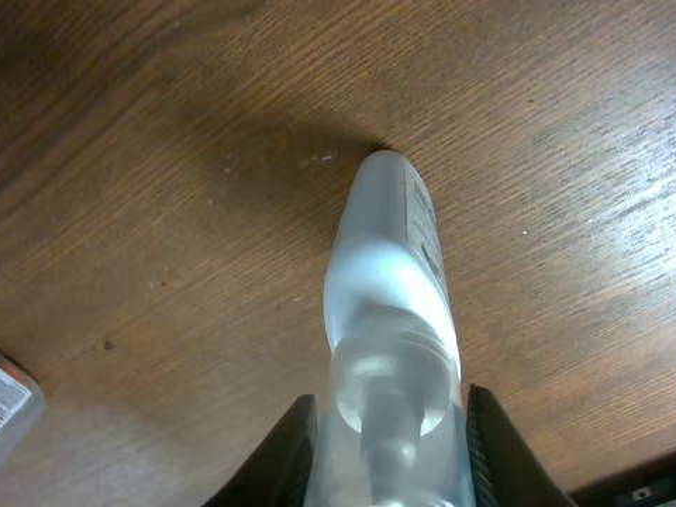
> Is it the spot at pixel 85,404 or the spot at pixel 366,149 that's closer to the camera? Reply in plain English.
The spot at pixel 366,149 is closer to the camera.
> Estimate how far from the lens the spot at pixel 565,49 is. Reply in plain English.
Roughly 164 millimetres.
> Can you measure the spot at pixel 35,402 to the spot at pixel 341,300? Reply in plain English.
Best guess: 234 millimetres.
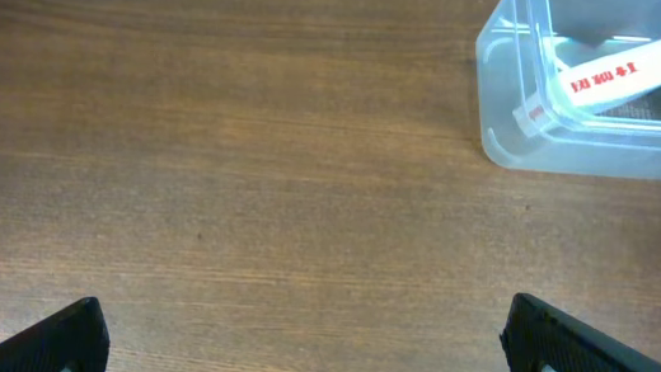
> Estimate how far from the lens the spot at pixel 477,140 is. Reply in plain English.
Roughly 301 millimetres.
> Can you measure the spot at pixel 456,27 to the spot at pixel 182,122? Reply in plain English.
Best guess: 222 millimetres.
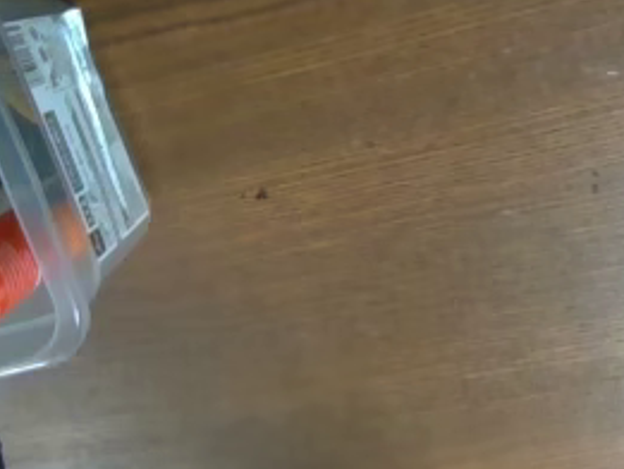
> Estimate how far from the lens the spot at pixel 190,276 is. Reply in plain English.
Roughly 364 millimetres.
> Can you measure the spot at pixel 68,443 to the spot at pixel 524,273? Reply in plain English.
Best guess: 242 millimetres.
